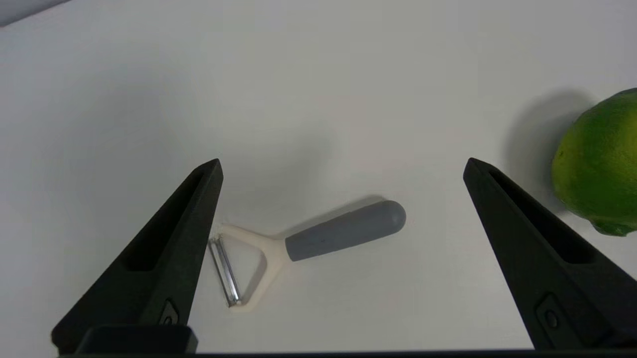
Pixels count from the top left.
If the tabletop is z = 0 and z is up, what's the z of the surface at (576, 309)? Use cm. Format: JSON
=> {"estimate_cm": 16.8}
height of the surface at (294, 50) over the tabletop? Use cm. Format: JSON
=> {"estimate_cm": 0.0}
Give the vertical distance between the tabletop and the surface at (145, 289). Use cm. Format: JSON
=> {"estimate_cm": 17.3}
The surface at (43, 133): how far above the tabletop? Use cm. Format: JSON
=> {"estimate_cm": 0.0}
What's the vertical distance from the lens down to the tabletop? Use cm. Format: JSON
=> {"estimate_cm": 24.0}
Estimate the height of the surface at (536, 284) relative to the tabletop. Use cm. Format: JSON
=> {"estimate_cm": 15.5}
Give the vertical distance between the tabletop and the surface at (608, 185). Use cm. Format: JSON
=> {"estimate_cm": 5.3}
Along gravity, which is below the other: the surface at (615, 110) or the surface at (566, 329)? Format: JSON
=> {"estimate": "surface at (615, 110)"}
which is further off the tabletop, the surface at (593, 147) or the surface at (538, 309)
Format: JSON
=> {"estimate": "surface at (538, 309)"}
